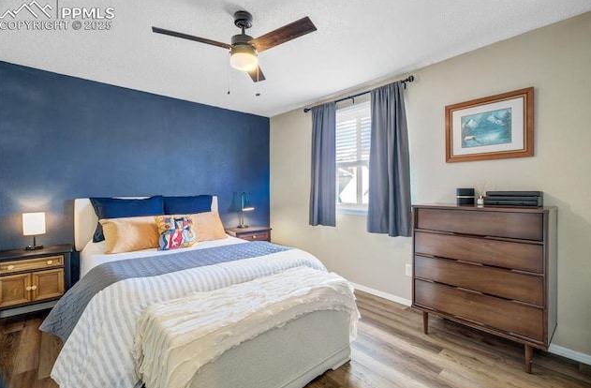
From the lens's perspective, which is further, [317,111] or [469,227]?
[317,111]

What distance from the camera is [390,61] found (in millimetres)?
2646

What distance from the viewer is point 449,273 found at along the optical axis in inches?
86.0

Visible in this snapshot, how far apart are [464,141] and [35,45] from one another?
12.8 feet

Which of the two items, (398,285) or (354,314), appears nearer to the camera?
(354,314)

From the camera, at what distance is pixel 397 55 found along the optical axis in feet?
8.32

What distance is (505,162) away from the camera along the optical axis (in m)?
2.30

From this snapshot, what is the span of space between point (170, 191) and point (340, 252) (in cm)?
241

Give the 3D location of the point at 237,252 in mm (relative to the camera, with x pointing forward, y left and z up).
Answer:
(2485, 528, -533)

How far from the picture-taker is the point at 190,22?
2049 mm

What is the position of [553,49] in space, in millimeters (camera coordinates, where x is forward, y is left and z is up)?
(2072, -1968, 1105)

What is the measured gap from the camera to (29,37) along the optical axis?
2244mm

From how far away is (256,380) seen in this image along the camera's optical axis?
1.47 metres

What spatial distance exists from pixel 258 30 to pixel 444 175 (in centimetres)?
214

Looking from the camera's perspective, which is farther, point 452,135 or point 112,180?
point 112,180

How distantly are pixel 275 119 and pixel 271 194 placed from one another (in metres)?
1.27

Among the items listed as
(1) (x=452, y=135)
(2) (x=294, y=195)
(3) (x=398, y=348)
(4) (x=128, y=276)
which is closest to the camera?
(4) (x=128, y=276)

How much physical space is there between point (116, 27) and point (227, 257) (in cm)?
200

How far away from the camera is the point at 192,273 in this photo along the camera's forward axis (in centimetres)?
189

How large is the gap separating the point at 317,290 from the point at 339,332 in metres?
0.39

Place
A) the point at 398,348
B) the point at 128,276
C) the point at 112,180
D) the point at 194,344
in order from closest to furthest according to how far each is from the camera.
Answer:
the point at 194,344 < the point at 128,276 < the point at 398,348 < the point at 112,180

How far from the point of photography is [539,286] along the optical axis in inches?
70.0

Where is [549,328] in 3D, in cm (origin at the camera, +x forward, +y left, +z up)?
(179, -167, -89)
